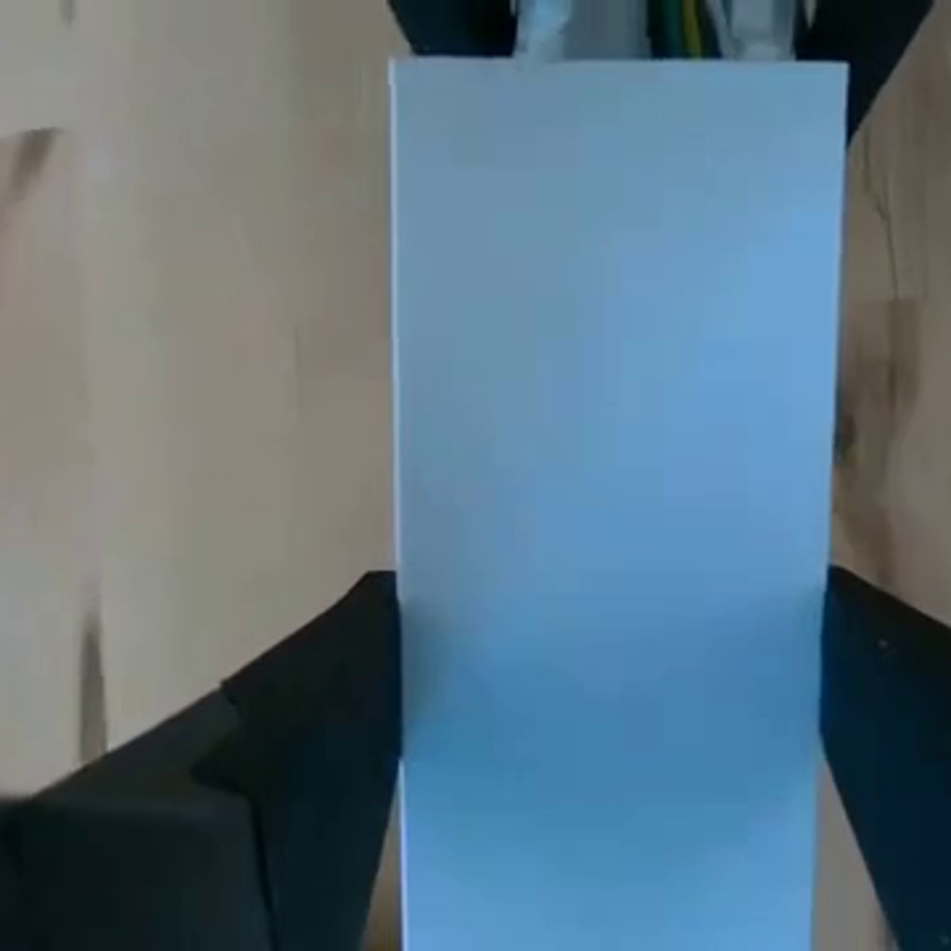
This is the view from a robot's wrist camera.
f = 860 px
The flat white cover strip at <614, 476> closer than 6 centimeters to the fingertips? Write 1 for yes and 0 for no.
1
